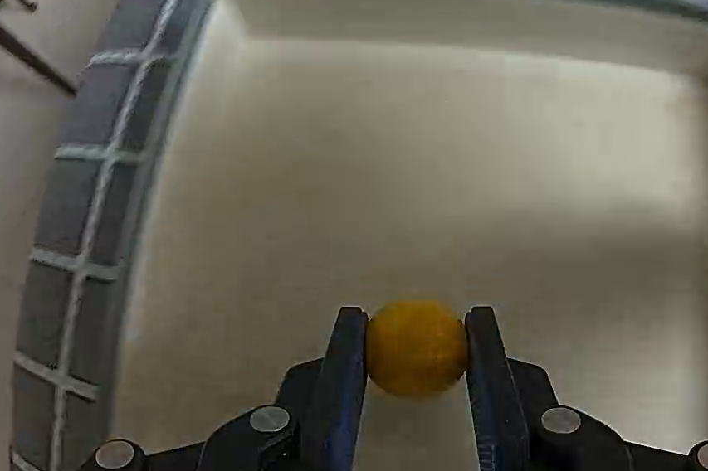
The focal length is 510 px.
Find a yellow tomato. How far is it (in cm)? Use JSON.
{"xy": [416, 361], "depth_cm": 10.7}
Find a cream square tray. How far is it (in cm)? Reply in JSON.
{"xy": [495, 88], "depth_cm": 16.4}
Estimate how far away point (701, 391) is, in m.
0.128
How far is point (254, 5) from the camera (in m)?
0.163
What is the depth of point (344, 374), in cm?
9.2
